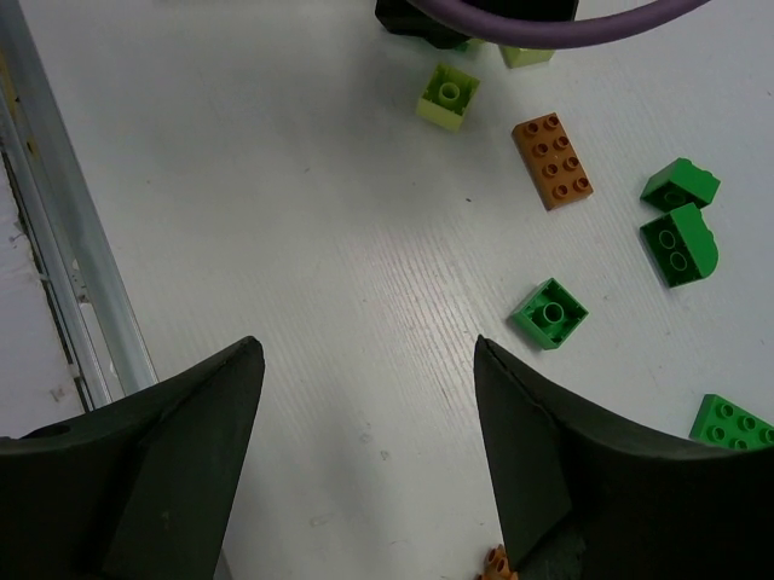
To crop away whatever lies beyond the green square brick at (681, 184), on the side opposite the orange-brown lego at (541, 139), which edge of the image would you trim, left or right? right
Which is safer from a crop that removes the top part of the photo, the green lego at (549, 314) or the green square brick at (681, 184)? the green lego
Reading the picture downward from its upper edge, which comes last, the green lego at (549, 314) or the green square brick at (681, 184)? the green lego
Is it wrong to say that the orange-brown lego at (541, 139) sits left of the green square brick at (681, 184) from the camera's point of view? no
If someone looks at a mirrored copy of this photo, which side, left or right, should they search for the green lego at (549, 314)? left
